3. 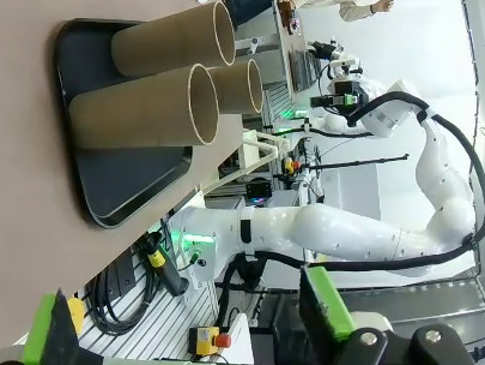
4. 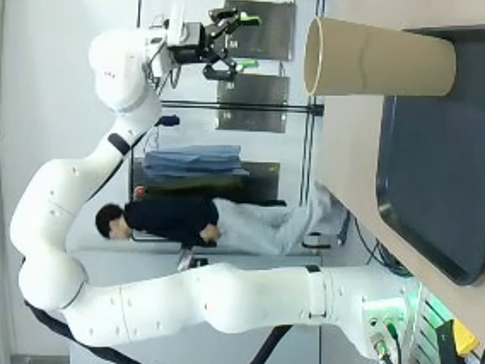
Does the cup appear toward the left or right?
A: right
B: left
A
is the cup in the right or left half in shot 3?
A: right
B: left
B
